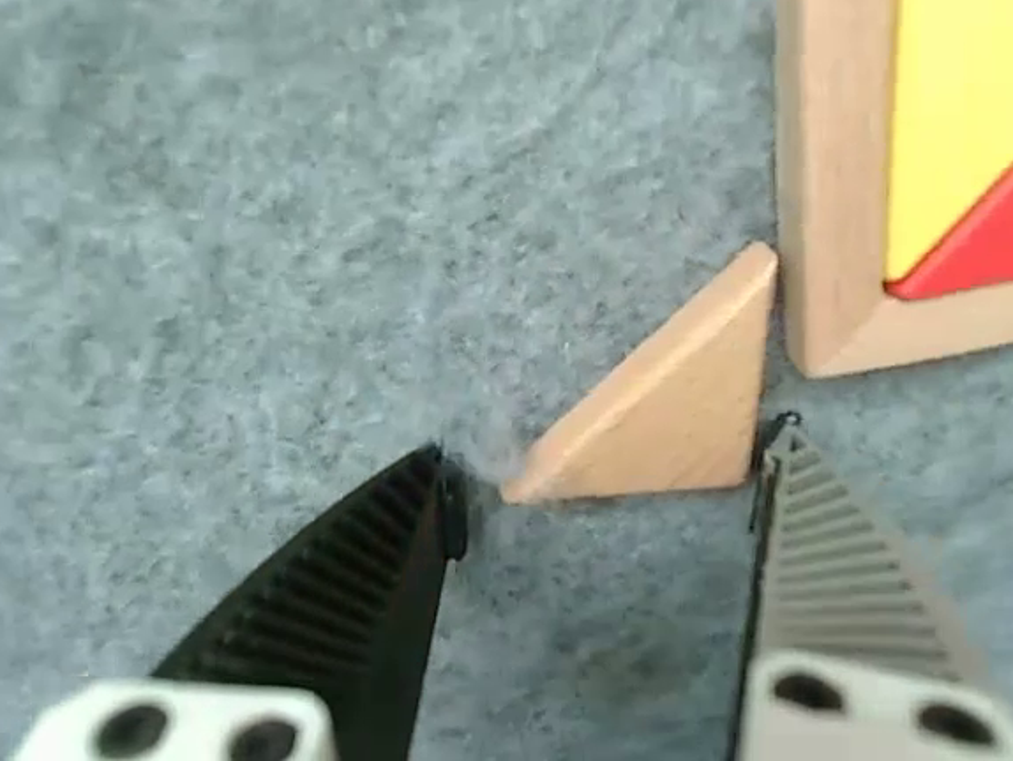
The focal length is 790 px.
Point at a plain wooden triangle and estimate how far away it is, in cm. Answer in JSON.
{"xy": [666, 424], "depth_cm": 10.8}
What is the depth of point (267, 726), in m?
0.07
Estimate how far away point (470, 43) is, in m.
0.09
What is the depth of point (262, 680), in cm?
8.1
